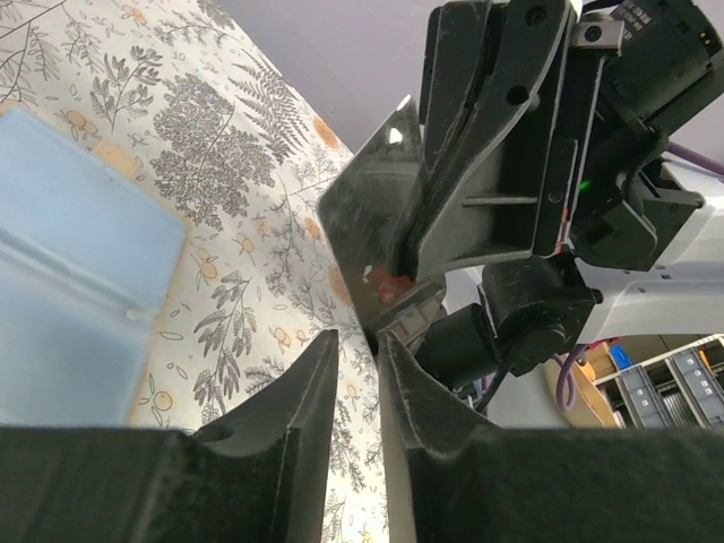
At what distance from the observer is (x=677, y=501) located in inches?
1.18

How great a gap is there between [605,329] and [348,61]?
414mm

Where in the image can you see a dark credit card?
[363, 226]

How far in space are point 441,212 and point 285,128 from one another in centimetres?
34.6

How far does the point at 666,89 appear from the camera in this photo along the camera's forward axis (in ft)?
0.809

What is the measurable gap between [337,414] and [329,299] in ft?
0.314

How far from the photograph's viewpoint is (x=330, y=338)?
0.436 ft

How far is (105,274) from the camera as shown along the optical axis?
21.7 cm

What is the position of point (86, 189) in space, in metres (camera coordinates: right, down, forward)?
(-0.127, -0.038, 0.224)

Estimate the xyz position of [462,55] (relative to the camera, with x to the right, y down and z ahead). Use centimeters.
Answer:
(4.0, -8.5, 19.2)

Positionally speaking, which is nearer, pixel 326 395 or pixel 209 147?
pixel 326 395

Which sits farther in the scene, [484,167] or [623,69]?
[623,69]

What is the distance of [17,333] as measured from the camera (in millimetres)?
182

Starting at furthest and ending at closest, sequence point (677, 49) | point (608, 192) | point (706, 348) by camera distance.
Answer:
point (706, 348)
point (608, 192)
point (677, 49)

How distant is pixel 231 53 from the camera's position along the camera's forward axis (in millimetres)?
454

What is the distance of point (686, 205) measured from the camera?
0.955 ft

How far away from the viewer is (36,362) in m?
0.180

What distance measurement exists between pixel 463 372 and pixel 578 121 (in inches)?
10.11
